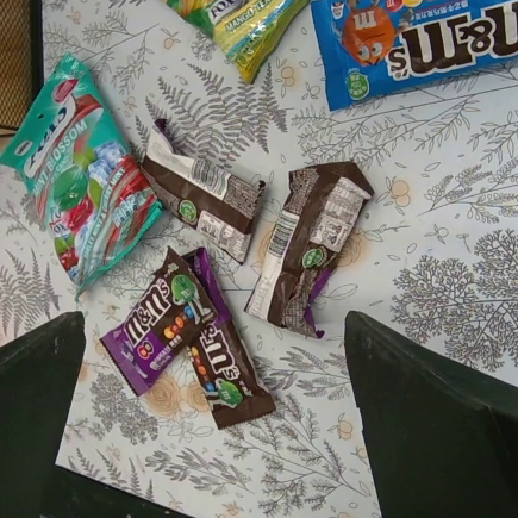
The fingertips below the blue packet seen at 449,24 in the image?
yes
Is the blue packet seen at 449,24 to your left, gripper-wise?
no
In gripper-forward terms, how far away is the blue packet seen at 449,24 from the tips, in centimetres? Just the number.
16.6
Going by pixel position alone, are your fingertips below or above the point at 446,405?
above
